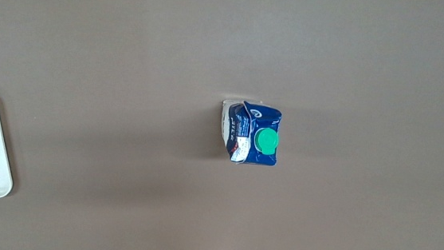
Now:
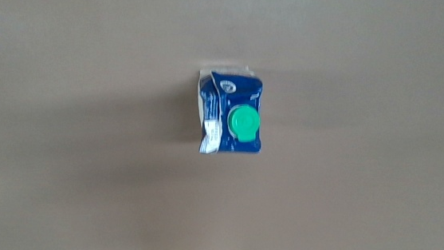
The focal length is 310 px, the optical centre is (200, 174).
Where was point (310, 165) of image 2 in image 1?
[307, 187]
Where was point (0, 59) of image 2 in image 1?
[59, 76]
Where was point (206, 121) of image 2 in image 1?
[239, 137]
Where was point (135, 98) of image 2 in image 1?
[167, 118]
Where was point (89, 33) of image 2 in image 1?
[137, 63]
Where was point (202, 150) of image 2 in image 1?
[233, 159]
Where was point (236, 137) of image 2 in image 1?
[260, 151]
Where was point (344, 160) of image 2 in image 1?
[335, 185]
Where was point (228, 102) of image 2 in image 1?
[256, 124]
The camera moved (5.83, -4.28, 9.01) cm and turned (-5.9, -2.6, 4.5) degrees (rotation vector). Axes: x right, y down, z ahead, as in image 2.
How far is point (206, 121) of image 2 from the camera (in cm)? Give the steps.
In image 1: (239, 137)
Lens distortion: small
Without the rotation = (239, 137) rotated by (5.9, 2.6, -4.5) degrees = (250, 100)
Shift in x = 250 - 206 = 44 px
Pixels from centre = 250 - 200 = 50 px
Depth = (focal length * move right - pixels from centre * move ahead) / shift = (310 * 5.83 - 50 * 9.01) / 44 = (1807.3 - 450.5) / 44 = 1356.8 / 44 = 30.8 cm
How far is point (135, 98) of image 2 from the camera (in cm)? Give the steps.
In image 1: (167, 118)
Lens distortion: small
Without the rotation = (167, 118) rotated by (5.9, 2.6, -4.5) degrees = (175, 87)
Shift in x = 175 - 135 = 40 px
Pixels from centre = 175 - 200 = -25 px
Depth = (focal length * move right - pixels from centre * move ahead) / shift = (310 * 5.83 - (-25) * 9.01) / 40 = (1807.3 - (-225.25)) / 40 = 2032.55 / 40 = 50.8 cm
